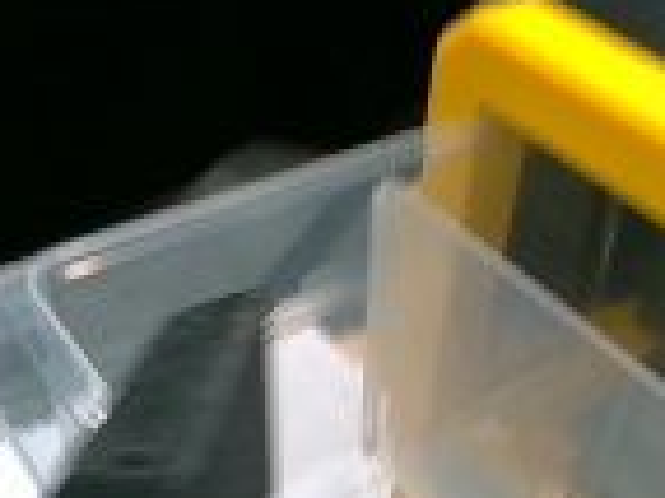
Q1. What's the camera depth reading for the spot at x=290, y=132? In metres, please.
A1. 1.83m.

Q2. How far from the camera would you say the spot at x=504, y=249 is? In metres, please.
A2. 0.22m.

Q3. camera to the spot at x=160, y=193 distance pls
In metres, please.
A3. 1.75m.

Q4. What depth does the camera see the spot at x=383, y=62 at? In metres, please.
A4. 1.88m.

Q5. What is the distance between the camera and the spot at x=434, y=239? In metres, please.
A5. 0.18m.

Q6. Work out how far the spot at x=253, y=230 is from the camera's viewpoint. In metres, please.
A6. 0.18m.

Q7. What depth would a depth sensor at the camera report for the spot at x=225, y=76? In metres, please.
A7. 1.67m.

